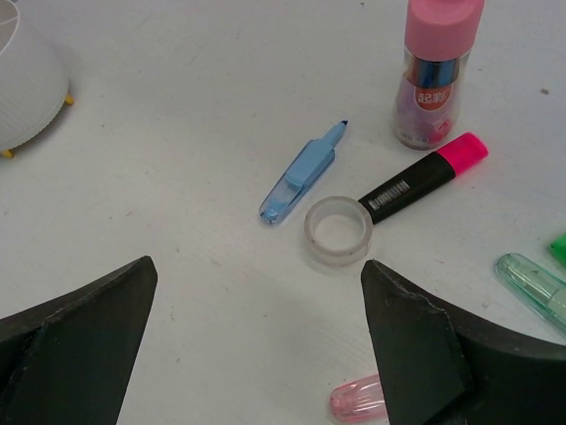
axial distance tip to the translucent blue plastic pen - 16.9 centimeters
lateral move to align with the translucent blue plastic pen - Right: 4.1 centimeters
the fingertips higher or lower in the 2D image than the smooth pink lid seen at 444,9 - Lower
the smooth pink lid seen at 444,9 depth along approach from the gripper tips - 15.1 centimeters
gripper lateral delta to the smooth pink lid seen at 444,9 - Right: 10.2 centimeters
